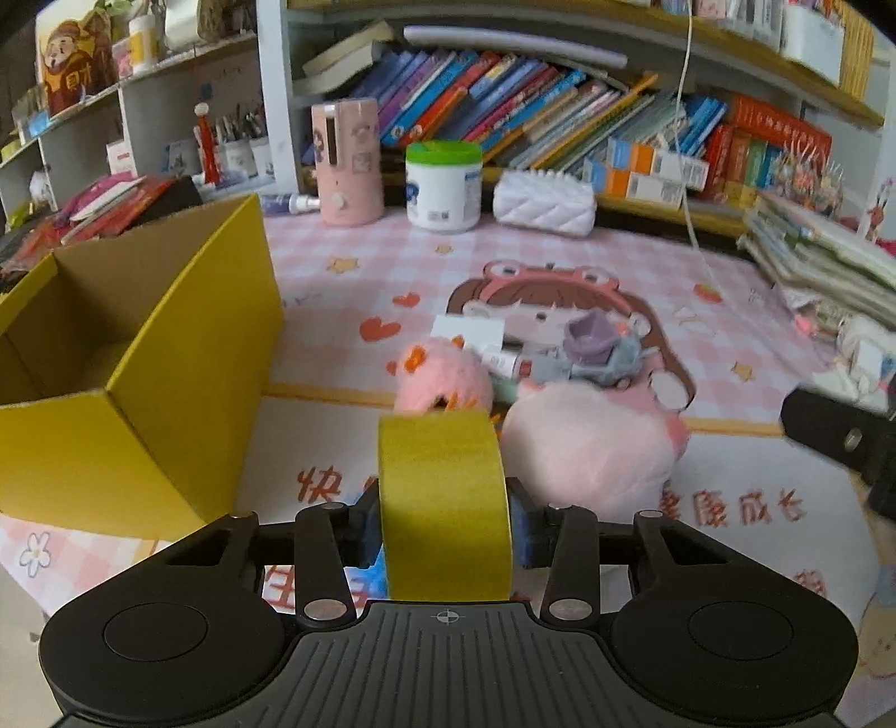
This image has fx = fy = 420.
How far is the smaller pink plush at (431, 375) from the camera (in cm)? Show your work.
True span ≈ 5.3 cm
Opposite edges: (395, 375), (489, 375)
Span in pixels = 489 − 395 = 94 px
Depth = focal length × true span / span in pixels = 420 × 5.3 / 94 = 23.7 cm
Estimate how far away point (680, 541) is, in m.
0.081
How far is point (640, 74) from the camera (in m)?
0.455
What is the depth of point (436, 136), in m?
0.549
